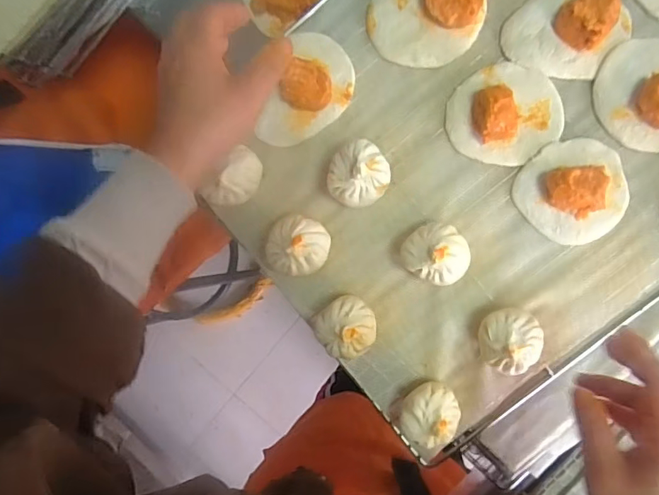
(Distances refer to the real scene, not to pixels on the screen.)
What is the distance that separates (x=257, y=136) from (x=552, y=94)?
10.23 inches

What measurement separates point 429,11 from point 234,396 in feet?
3.782

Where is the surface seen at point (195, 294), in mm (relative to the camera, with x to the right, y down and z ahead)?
(-339, 126, 1336)

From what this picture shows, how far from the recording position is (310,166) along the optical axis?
457 millimetres

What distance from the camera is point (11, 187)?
1.747 feet

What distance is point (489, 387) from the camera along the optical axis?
431mm

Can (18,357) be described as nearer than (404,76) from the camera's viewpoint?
Yes

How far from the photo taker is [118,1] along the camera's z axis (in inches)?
21.16

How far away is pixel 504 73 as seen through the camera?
421 millimetres

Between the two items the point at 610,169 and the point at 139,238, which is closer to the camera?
the point at 139,238

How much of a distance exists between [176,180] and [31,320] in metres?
0.113

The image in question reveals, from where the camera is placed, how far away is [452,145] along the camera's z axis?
43.6 cm

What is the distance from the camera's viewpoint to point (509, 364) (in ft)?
1.307

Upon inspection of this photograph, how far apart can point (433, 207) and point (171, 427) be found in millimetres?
1163

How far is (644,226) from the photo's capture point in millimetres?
405

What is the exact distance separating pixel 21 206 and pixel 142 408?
0.943m

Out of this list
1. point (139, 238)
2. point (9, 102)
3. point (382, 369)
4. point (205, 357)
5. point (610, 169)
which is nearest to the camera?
point (139, 238)

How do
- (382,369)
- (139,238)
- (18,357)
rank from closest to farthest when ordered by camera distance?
1. (18,357)
2. (139,238)
3. (382,369)

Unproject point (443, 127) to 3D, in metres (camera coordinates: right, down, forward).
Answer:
(0.102, -0.105, 0.437)

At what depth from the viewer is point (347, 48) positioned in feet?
1.482

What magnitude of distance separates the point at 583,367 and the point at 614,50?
0.273 m

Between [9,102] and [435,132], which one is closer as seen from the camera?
[435,132]

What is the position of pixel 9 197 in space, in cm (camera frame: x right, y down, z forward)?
(-30.3, -4.5, 52.3)
